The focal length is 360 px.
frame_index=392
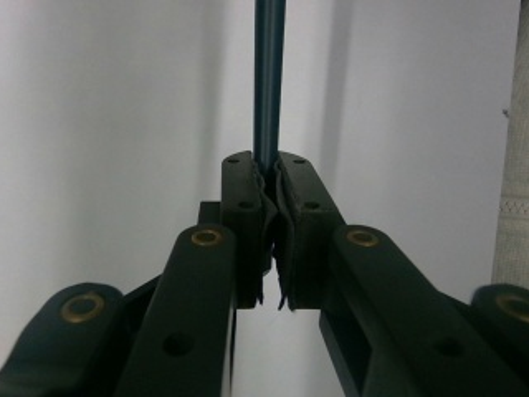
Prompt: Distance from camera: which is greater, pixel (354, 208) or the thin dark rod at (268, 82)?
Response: pixel (354, 208)

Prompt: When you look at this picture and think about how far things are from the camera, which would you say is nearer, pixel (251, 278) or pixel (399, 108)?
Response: pixel (251, 278)

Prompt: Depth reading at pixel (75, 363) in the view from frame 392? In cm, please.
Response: 4.7

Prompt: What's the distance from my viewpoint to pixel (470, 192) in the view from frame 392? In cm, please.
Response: 16.0

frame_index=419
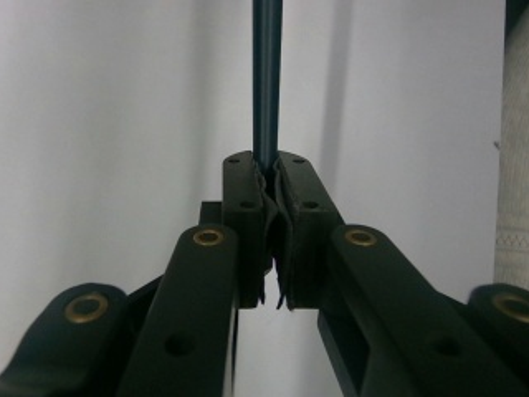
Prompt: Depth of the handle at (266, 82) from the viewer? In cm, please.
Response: 9.2

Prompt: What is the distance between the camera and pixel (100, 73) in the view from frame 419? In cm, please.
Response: 16.0

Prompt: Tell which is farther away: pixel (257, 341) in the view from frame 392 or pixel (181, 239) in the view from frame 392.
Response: pixel (257, 341) in the view from frame 392

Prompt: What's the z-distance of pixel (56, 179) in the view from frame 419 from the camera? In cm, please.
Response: 15.2

